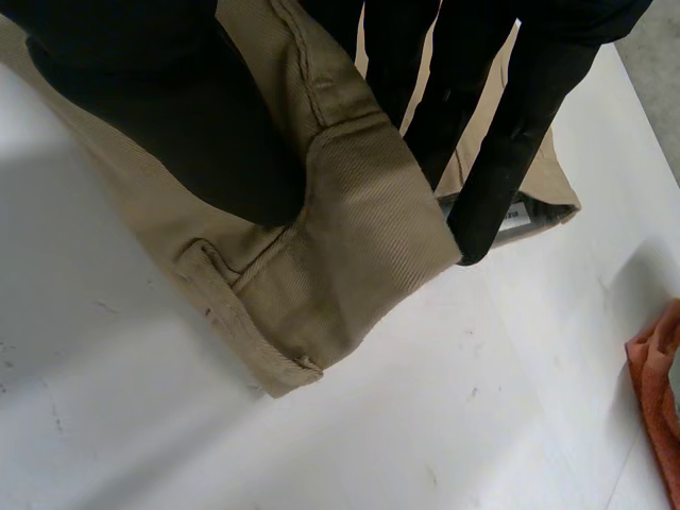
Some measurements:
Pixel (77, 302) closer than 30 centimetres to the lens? Yep.
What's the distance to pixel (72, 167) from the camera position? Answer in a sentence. In this image, the depth of pixel (72, 167) is roughly 15.1 centimetres.
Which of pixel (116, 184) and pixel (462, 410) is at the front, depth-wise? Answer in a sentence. Depth-wise, of pixel (116, 184) and pixel (462, 410), the nearer is pixel (116, 184).
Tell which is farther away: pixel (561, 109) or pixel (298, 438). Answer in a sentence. Comparing pixel (561, 109) with pixel (298, 438), the object at greater depth is pixel (561, 109).
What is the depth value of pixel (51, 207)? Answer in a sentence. Seen from the camera, pixel (51, 207) lies at a depth of 14.3 centimetres.
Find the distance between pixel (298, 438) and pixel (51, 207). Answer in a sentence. Pixel (298, 438) and pixel (51, 207) are 12.7 centimetres apart.
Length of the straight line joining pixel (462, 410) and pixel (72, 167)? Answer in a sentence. Pixel (462, 410) and pixel (72, 167) are 21.9 centimetres apart.
